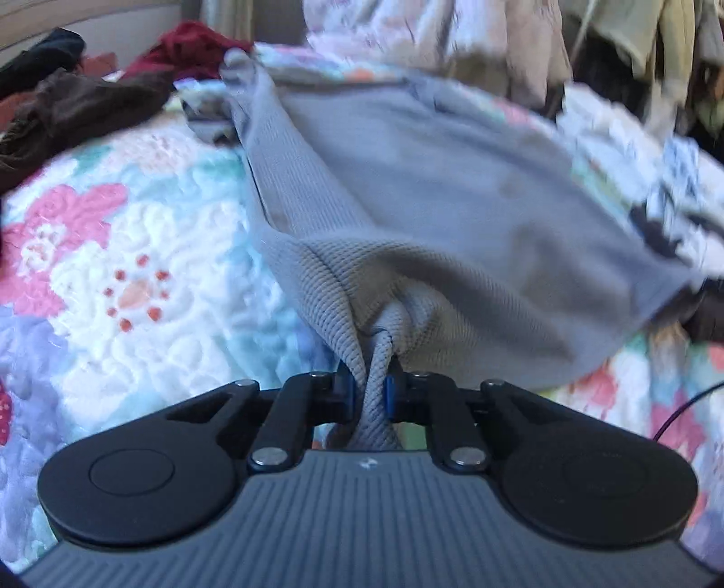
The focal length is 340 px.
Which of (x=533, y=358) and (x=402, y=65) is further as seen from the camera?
(x=402, y=65)

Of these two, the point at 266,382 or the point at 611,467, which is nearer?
the point at 611,467

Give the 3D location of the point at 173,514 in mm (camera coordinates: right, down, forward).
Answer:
(-33, 39, 40)

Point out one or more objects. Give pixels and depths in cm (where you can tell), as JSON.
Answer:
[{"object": "grey waffle-knit T-shirt", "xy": [407, 190]}, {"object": "floral quilt", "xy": [113, 253], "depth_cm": 18.5}]

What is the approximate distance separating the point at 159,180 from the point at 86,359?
0.567 ft

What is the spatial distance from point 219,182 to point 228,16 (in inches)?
44.53

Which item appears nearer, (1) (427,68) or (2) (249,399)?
(2) (249,399)

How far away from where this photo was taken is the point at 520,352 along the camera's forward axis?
0.567ft

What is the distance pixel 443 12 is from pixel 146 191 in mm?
935

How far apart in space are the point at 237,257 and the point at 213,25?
3.988ft

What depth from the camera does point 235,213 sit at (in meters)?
0.23

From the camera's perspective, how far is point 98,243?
18.7 centimetres

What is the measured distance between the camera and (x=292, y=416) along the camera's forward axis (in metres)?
0.07

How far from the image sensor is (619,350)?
212mm

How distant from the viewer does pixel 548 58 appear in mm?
798

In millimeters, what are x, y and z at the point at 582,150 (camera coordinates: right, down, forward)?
(526, -321, 659)

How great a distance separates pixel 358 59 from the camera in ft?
2.45

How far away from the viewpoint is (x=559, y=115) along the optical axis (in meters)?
0.78
